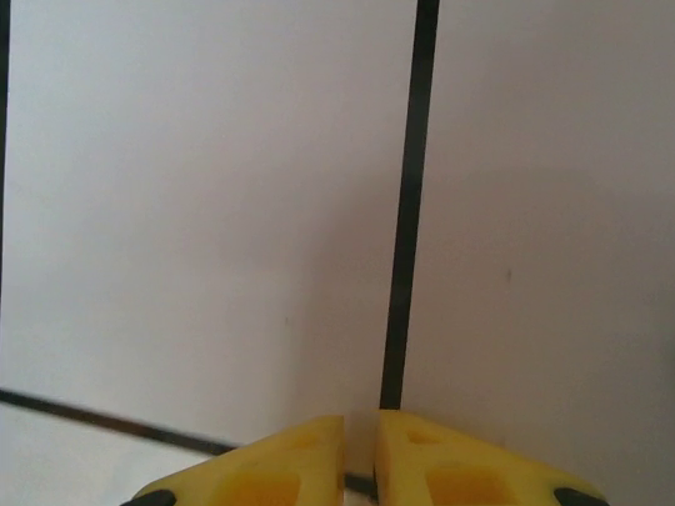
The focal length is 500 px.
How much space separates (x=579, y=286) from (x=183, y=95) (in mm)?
85

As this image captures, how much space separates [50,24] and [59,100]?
0.02 metres

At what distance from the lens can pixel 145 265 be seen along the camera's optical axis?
0.354ft

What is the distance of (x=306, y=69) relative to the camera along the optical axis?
94 mm

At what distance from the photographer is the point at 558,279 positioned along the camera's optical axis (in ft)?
0.27

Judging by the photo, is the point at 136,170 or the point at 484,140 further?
the point at 136,170

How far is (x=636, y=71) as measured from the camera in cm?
7.7

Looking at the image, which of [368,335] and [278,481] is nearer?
[278,481]

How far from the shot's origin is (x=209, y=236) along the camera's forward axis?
0.10 metres

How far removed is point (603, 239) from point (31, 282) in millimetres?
123

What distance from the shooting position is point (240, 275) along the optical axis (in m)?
0.10

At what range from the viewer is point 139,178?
0.11 meters

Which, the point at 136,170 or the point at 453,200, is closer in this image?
the point at 453,200

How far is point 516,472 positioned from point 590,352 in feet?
0.09

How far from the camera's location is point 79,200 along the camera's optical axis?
0.11 meters

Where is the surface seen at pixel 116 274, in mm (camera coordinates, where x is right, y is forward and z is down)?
(-49, 110, 5)

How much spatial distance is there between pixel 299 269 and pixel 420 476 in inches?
1.77

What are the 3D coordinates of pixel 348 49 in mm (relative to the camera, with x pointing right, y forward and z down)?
(2, 92, -38)

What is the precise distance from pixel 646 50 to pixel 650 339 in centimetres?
4.6

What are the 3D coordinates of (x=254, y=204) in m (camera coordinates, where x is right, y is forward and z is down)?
(-0.016, 0.099, -0.010)

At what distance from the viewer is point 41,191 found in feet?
0.38
